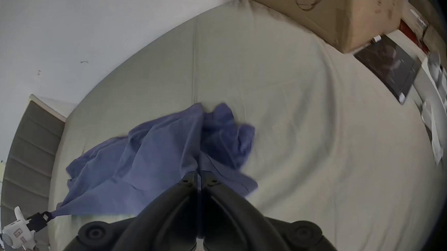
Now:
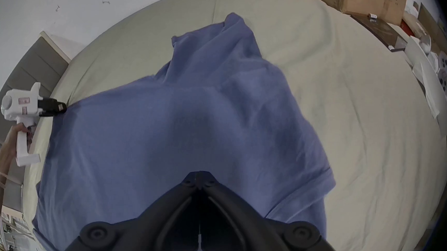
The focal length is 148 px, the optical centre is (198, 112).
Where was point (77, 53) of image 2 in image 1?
[70, 111]
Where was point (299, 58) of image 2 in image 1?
[288, 185]
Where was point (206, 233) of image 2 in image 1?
on the gripper
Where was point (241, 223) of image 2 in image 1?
on the gripper
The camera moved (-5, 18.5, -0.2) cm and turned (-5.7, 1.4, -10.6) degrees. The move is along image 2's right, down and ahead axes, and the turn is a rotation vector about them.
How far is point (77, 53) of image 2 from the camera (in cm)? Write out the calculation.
Same point in image 1: (70, 111)
Lens distortion: too large to triangulate
Estimated depth ~ 83.9 cm
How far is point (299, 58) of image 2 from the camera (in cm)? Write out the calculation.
Same point in image 1: (288, 185)
Lens distortion: too large to triangulate
Estimated depth ~ 17.8 cm
